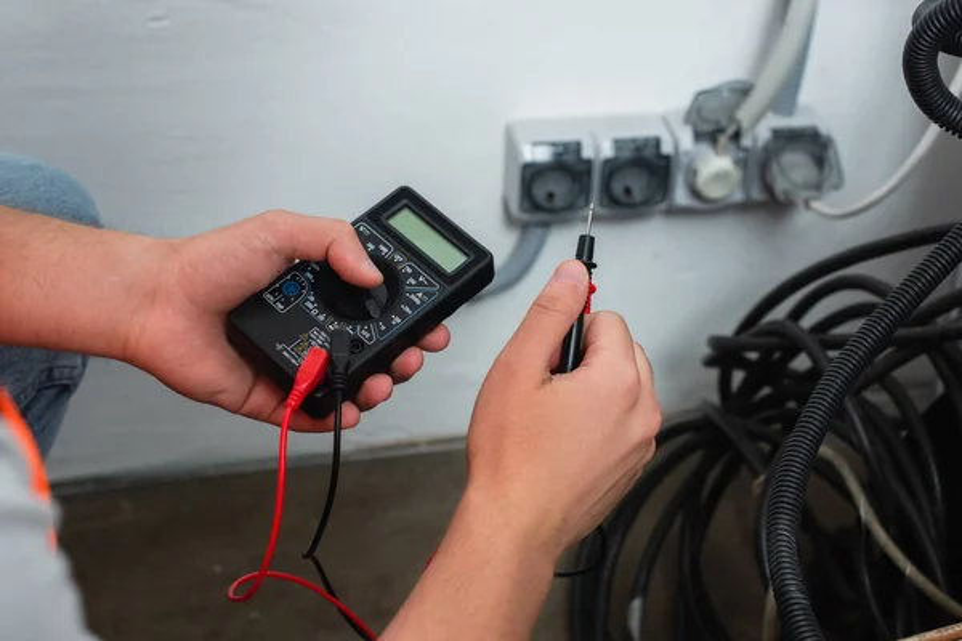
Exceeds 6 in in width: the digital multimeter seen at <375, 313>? nope
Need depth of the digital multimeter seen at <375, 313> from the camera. approximately 27.1 in
